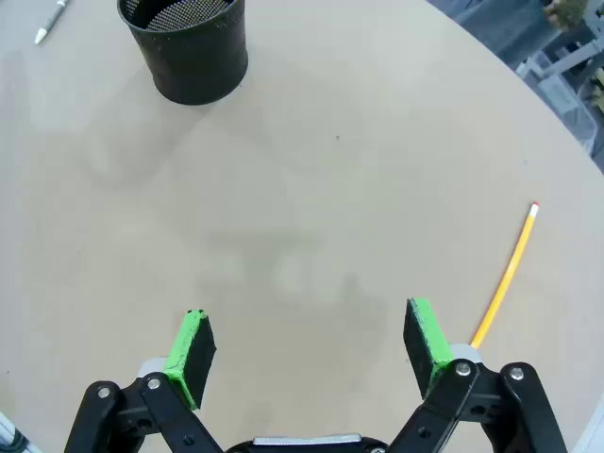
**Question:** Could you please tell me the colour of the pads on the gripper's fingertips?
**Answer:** Bright green and black

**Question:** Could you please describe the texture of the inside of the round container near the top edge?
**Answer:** A fine mesh pattern

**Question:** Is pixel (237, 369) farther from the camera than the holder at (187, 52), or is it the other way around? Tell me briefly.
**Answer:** It would be pixel (237, 369).

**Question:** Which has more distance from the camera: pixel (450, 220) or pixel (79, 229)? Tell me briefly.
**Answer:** Pixel (450, 220) is further.

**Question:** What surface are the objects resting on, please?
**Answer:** They are resting on a smooth, pale tabletop with a curved edge.

